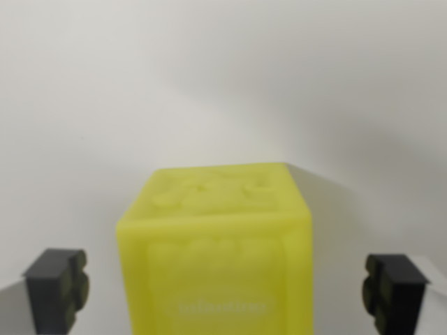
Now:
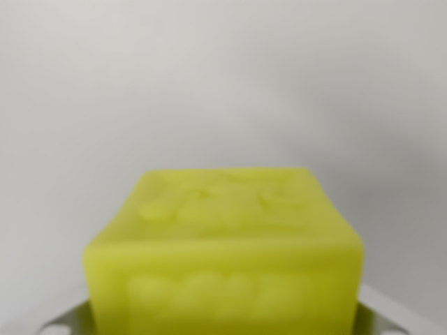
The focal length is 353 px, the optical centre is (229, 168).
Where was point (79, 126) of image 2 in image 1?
out of view
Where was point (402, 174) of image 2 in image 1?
out of view
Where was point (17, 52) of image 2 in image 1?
out of view
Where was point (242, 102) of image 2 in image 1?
[247, 156]
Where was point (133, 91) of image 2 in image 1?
[17, 150]
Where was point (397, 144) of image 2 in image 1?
out of view
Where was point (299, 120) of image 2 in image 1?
[370, 185]
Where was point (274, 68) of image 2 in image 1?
[314, 81]
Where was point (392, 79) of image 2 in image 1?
out of view
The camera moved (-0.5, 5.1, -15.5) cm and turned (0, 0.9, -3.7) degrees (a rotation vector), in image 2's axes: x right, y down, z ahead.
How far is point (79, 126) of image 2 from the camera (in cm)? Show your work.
In image 1: out of view, so can't triangulate
Estimated depth: about 30.2 cm
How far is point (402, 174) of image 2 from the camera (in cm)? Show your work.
In image 1: out of view, so can't triangulate
Estimated depth: about 31.3 cm
